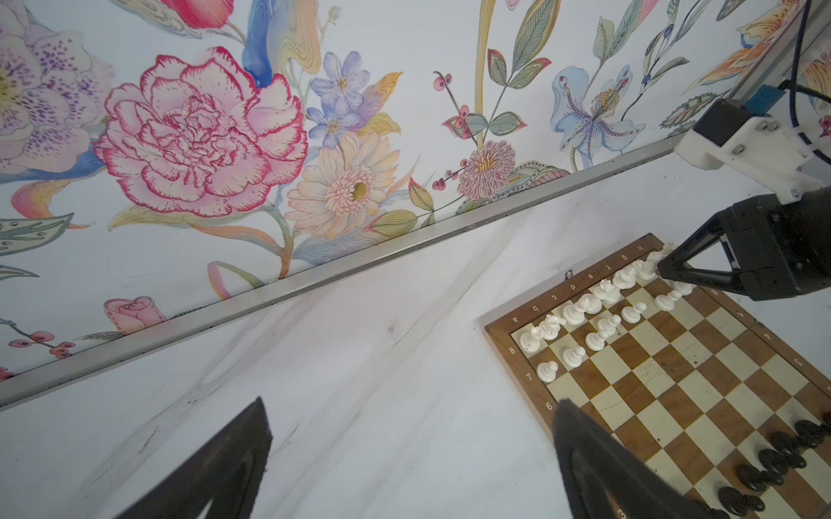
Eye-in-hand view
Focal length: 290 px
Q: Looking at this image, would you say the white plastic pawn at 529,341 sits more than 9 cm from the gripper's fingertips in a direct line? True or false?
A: true
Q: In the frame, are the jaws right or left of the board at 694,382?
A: left
